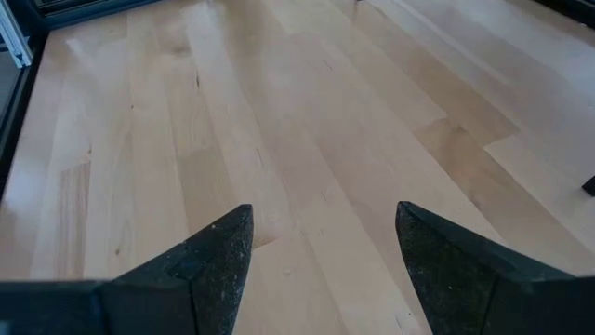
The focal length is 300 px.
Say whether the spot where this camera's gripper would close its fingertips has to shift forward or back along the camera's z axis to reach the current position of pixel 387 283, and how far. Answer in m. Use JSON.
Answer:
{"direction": "forward", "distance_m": 0.116}

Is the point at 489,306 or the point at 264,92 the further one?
the point at 264,92

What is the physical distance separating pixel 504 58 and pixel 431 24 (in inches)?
4.31

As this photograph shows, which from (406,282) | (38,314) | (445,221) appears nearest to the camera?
(38,314)

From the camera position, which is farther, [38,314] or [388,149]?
[388,149]

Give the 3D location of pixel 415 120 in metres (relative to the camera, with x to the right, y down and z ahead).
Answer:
(0.125, -0.051, 0.318)

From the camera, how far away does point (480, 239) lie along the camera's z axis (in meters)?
0.076

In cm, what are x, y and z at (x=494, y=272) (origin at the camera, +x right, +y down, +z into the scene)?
(4.0, 2.1, 6.1)

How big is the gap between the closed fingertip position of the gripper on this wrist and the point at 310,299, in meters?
0.140

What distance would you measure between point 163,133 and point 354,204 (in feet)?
0.764

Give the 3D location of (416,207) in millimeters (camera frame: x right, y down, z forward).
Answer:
(39, 13, 100)

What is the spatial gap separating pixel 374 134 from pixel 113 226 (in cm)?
26.9

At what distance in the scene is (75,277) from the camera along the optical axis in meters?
0.256

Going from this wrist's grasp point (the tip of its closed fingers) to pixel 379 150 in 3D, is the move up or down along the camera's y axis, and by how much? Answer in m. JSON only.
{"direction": "up", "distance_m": 0.037}

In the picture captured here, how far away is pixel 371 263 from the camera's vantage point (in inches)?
9.26

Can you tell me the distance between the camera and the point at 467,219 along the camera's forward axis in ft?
0.812

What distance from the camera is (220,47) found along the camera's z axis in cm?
44.3

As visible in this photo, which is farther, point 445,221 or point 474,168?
point 474,168

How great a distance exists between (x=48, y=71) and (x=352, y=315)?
0.552 m

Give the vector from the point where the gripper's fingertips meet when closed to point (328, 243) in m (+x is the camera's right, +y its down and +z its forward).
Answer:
(0.015, 0.043, 0.140)

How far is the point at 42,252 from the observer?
0.274 metres

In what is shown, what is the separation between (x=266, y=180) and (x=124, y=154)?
0.564 feet

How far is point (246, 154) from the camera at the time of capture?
1.033ft

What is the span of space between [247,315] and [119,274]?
0.120 metres

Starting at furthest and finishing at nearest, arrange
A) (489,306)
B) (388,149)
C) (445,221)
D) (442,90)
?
(442,90) → (388,149) → (445,221) → (489,306)

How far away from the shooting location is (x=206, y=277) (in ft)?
0.210

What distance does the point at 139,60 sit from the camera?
449mm
